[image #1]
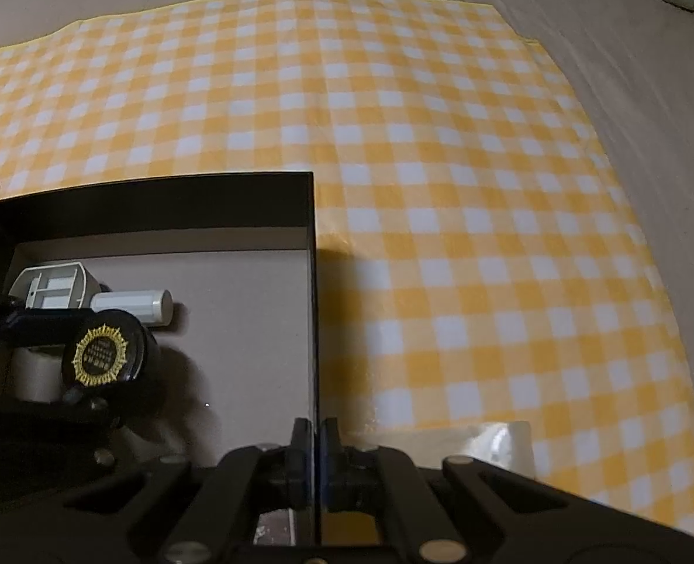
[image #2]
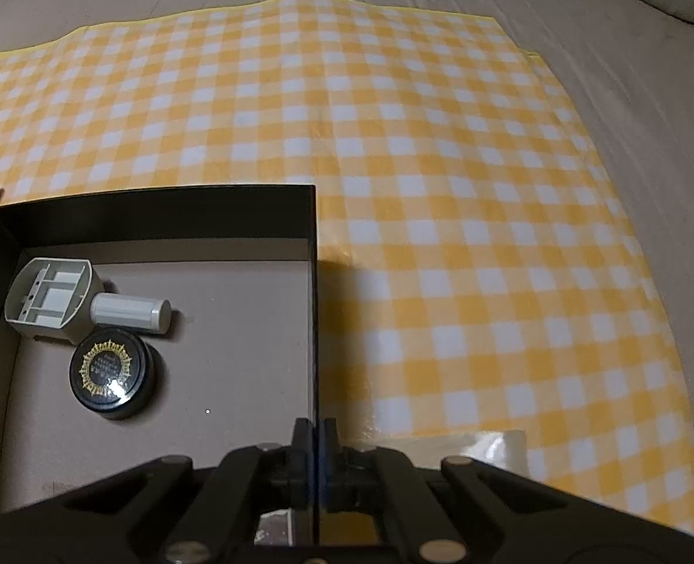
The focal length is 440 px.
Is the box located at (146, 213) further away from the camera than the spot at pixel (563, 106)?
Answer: no
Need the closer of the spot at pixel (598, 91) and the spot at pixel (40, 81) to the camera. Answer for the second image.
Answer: spot at pixel (40, 81)
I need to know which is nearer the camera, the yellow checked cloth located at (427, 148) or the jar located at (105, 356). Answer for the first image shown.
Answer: jar
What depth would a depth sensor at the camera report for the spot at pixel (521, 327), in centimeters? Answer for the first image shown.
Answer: 24.9
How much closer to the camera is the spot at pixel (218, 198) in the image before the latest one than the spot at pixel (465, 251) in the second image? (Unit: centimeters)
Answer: 6.8
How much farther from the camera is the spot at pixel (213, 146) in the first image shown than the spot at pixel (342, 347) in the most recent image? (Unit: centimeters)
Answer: 5.6
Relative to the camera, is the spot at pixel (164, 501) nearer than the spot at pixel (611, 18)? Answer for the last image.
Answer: yes
